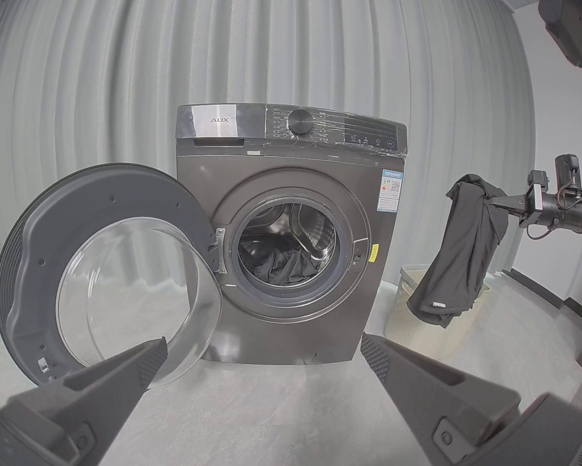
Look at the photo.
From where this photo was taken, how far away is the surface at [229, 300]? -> 576 mm
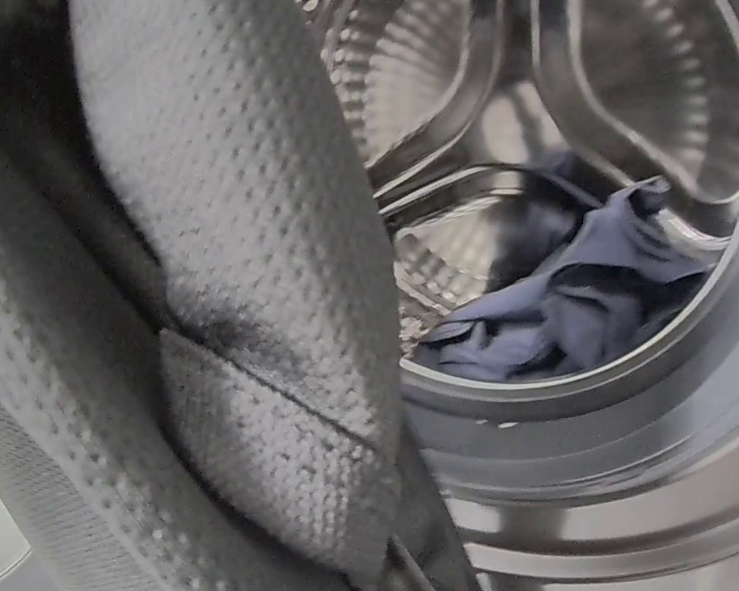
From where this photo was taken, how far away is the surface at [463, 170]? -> 442 mm
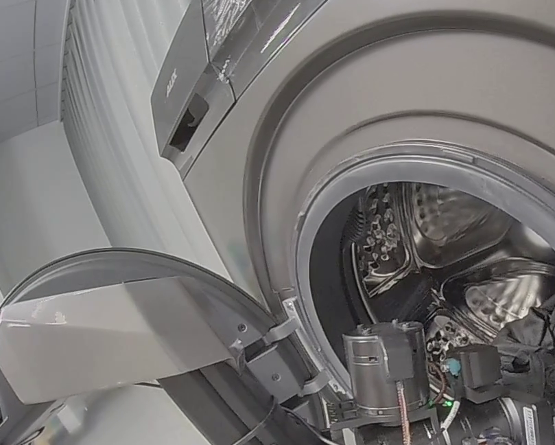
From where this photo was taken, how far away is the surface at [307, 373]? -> 399 mm
